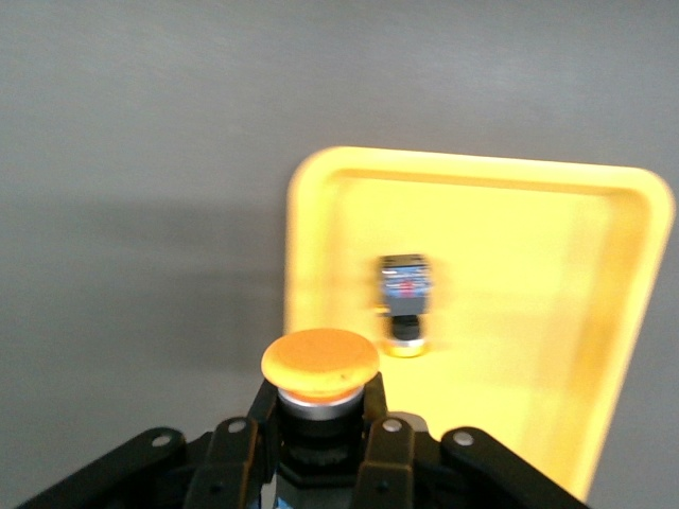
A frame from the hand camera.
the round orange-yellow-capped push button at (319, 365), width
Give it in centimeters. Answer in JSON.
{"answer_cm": 3.8}
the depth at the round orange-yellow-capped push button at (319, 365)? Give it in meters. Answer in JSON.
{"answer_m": 0.130}
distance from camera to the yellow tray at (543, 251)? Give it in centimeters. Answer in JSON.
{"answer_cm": 32.3}
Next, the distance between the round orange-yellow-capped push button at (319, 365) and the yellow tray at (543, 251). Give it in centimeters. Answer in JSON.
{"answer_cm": 25.8}
